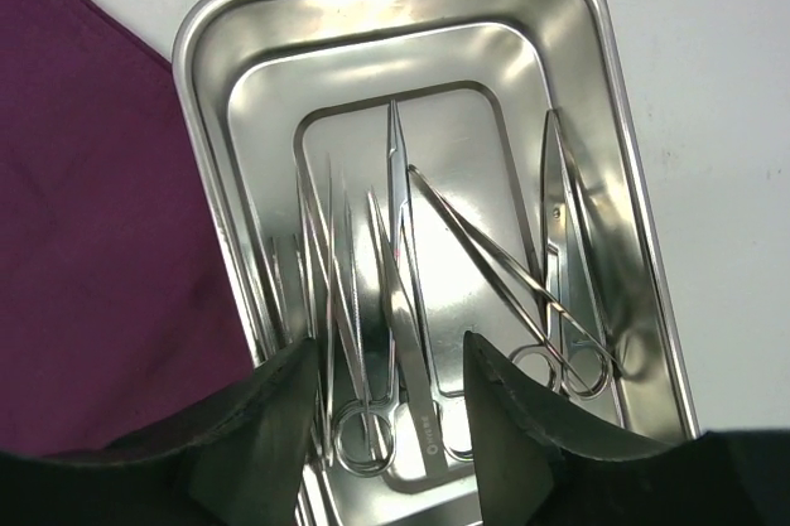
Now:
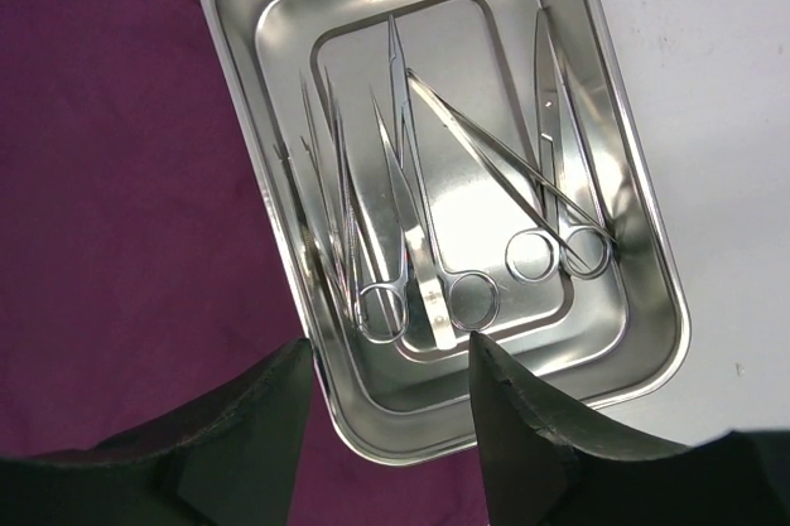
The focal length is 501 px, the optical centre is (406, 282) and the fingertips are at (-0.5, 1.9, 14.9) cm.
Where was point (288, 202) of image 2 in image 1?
[262, 306]
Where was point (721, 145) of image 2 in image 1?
[714, 262]
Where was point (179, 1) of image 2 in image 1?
[133, 57]
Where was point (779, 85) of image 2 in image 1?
[766, 208]
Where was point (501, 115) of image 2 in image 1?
[506, 222]
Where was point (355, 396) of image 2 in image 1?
out of view
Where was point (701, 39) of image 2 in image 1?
[700, 156]
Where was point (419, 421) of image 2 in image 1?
out of view
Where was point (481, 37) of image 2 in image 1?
[488, 134]
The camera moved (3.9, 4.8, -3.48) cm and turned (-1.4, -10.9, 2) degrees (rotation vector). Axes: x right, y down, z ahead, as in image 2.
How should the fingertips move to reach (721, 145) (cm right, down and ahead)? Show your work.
Match in image 1: (714, 262)
Lens distortion: small
With the camera's turn undone = (714, 262) rotated by (1.4, 10.9, -2) degrees = (864, 231)
Disparity in x = 864 - 721 = 143 px
Pixels from centre = 864 - 406 = 458 px
Depth = (focal length * move right - pixels from centre * move ahead) / disparity = (501 * 3.9 - 458 * (-3.48)) / 143 = (1953.9 - (-1593.84)) / 143 = 3547.74 / 143 = 24.8 cm
Right of the camera ≈ 15.8 cm
Down from the camera ≈ -6.9 cm
From the fingertips = (right, down, depth) - fingertips = (15.8, -6.9, 24.8) - (-0.5, 1.9, 14.9) = (16.3, -8.8, 9.9) cm
Would the fingertips close on that exact spot? no
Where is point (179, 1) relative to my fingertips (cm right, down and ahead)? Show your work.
Match in image 1: (133, 57)
Lens distortion: small
With the camera's turn undone = (133, 57) rotated by (1.4, 10.9, -2) degrees = (237, 68)
Disparity in y = 68 - 1 = 67 px
Pixels from centre = 68 - 282 = -214 px
Depth = (focal length * move down - pixels from centre * move ahead) / disparity = (501 * 4.8 - (-214) * (-3.48)) / 67 = (2404.8 - 744.72) / 67 = 1660.08 / 67 = 24.8 cm
Right of the camera ≈ -11.4 cm
Down from the camera ≈ -14.1 cm
From the fingertips = (right, down, depth) - fingertips = (-11.4, -14.1, 24.8) - (-0.5, 1.9, 14.9) = (-10.9, -16.0, 9.9) cm
Would the fingertips close on that exact spot? no
